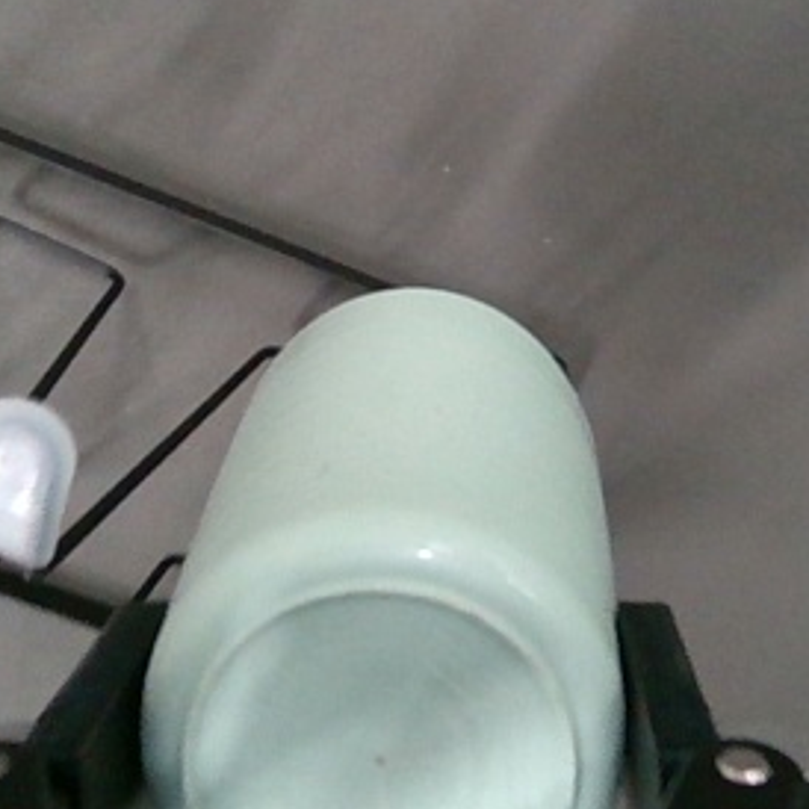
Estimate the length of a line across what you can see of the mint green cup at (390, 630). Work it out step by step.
Physical size ≈ 4.9 cm
Endpoints: (163, 630), (612, 630)
Apparent size = 612 - 163 = 449 px
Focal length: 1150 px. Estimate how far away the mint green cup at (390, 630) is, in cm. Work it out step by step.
Distance from the camera = focal length × physical size / apparent size = 1150 × 4.9 / 449 = 12.6 cm
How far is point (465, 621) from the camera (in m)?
0.12
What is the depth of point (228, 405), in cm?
33.1
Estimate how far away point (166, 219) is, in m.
0.32
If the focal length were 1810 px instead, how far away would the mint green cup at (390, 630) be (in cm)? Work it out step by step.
Distance from the camera = focal length × physical size / apparent size = 1810 × 4.9 / 449 = 19.8 cm
